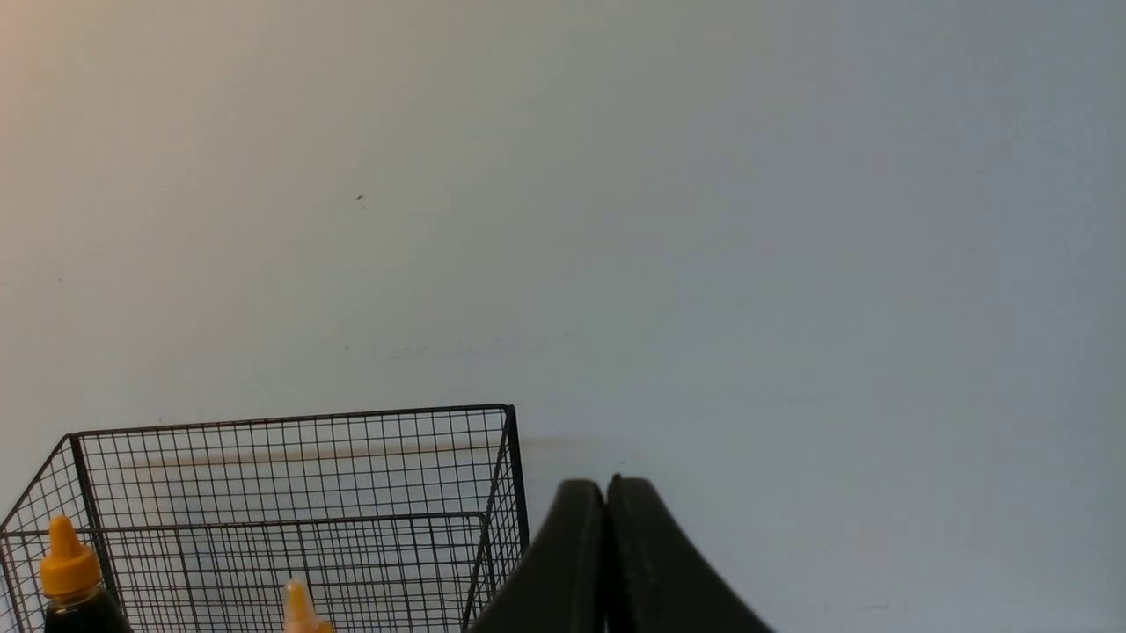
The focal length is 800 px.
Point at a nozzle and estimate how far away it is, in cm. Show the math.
Position in the image: (68, 570)
Edge pixels: (58, 516), (73, 593)
Span in pixels = sqrt((73 - 58)^2 + (593 - 516)^2) = 78 px
Actual span ≈ 4.9 cm
Depth = focal length * actual span / span in pixels = 800 * 4.9 / 78 = 50.3 cm
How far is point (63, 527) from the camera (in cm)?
50.7
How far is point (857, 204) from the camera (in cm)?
57.7
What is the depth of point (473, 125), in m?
0.59
